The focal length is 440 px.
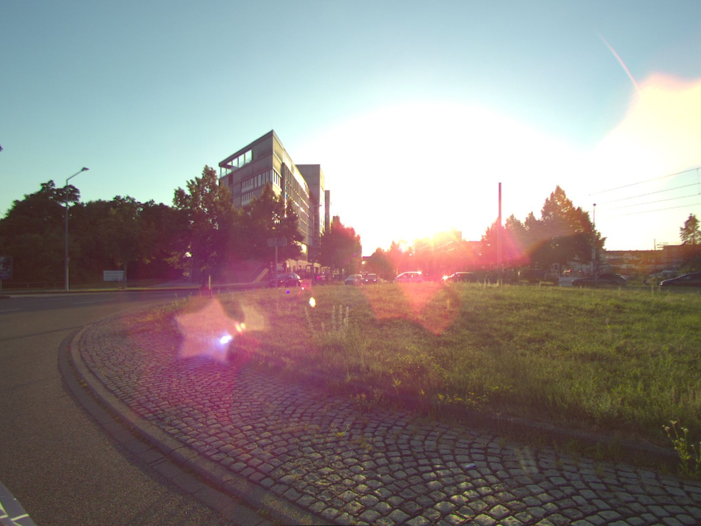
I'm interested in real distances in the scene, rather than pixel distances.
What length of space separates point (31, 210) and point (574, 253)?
261 ft

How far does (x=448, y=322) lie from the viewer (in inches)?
374

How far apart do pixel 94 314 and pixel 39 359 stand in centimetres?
866

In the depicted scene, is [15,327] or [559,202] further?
[559,202]

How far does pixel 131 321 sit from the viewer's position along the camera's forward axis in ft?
38.8

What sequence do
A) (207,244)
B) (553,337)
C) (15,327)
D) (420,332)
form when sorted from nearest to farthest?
1. (553,337)
2. (420,332)
3. (15,327)
4. (207,244)

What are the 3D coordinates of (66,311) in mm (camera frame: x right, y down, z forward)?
(-10908, 1817, 16321)

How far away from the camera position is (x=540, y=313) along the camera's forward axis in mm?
10815

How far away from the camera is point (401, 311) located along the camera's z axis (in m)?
11.6

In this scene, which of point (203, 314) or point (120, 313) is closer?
point (203, 314)

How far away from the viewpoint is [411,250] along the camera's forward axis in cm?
8057

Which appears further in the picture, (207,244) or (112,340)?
(207,244)

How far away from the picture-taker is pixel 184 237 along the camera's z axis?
44.8 m

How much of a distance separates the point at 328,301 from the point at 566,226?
61.3 m

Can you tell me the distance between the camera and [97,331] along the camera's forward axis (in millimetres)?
9989

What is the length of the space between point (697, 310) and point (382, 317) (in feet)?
24.9

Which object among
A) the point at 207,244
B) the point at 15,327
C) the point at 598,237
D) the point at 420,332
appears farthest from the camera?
the point at 598,237

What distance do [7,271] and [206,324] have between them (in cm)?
5103

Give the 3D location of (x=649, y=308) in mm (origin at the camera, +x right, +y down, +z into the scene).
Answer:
(7527, 1108, 11397)

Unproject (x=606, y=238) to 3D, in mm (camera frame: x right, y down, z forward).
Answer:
(38952, -3626, 68511)

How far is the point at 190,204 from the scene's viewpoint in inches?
1916

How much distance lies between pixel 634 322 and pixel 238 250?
42.3 m

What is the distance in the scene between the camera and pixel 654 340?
721cm
